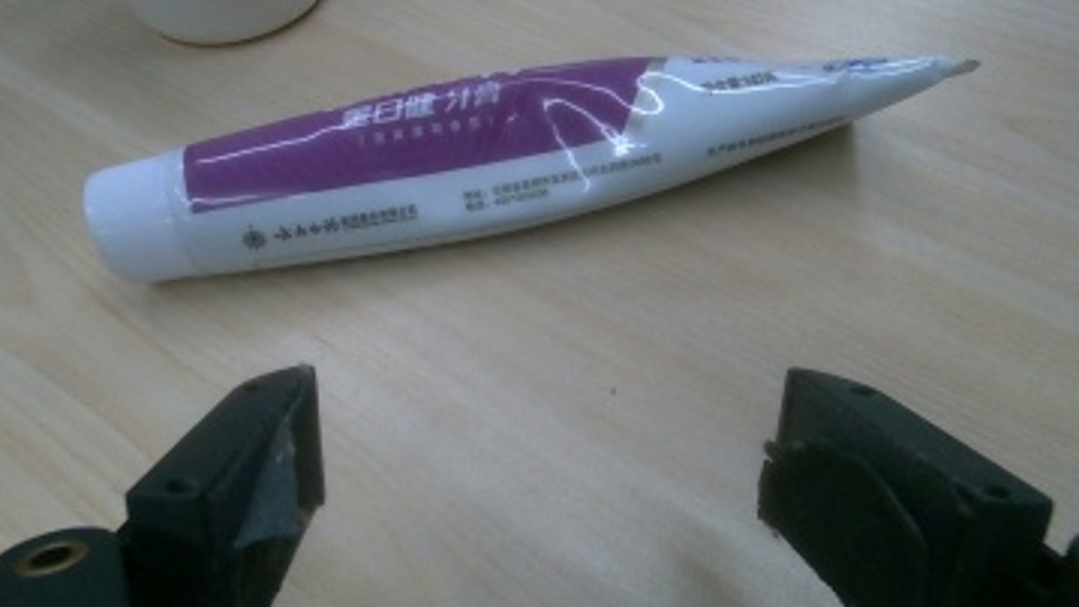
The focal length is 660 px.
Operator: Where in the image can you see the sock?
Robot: No sock in view, so I can't say.
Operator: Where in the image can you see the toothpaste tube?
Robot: (x=482, y=142)
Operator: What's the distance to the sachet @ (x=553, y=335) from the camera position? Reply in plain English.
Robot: This photo doesn't show any sachet.
